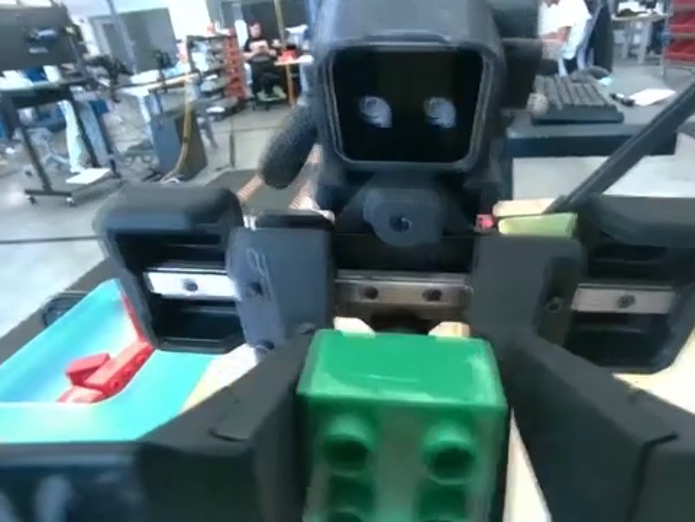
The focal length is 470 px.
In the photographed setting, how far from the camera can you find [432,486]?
3.19 inches

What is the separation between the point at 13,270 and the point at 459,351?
3323 mm

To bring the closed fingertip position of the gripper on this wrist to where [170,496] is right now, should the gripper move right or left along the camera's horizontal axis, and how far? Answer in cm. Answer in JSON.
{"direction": "left", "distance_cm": 3.1}

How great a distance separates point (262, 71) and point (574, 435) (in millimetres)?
5445

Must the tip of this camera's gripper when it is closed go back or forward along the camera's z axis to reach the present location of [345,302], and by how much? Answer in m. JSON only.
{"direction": "forward", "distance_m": 0.044}

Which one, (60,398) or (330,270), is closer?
(330,270)

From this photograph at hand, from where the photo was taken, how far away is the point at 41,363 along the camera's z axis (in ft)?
1.346

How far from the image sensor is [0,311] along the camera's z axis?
7.806 ft

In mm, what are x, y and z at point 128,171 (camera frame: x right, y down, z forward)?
(-1773, -722, 3901)

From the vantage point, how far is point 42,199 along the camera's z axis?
3998 millimetres

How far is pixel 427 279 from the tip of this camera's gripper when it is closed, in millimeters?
42

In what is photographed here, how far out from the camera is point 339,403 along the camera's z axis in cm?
7.8

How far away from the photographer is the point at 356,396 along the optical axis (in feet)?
0.254

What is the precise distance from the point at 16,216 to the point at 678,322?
4.426 m

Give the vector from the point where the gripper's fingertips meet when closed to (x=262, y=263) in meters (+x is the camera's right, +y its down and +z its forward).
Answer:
(-0.040, -0.019, 0.023)

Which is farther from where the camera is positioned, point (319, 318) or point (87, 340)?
point (87, 340)

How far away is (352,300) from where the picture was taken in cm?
15.2

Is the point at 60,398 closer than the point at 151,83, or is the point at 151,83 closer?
the point at 60,398

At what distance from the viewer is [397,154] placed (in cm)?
13.7

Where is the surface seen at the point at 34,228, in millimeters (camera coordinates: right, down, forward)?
(-2198, -228, 3401)

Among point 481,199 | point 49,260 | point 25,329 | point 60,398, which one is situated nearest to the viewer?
point 481,199

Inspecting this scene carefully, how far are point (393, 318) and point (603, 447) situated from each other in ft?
0.312

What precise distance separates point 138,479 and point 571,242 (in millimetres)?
114

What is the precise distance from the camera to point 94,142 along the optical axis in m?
3.800

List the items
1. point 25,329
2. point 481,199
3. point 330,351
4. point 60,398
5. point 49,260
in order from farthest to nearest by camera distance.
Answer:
1. point 49,260
2. point 25,329
3. point 60,398
4. point 481,199
5. point 330,351

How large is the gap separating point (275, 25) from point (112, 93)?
197.0cm

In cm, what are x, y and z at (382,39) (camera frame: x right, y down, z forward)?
(0.9, -5.3, 11.3)
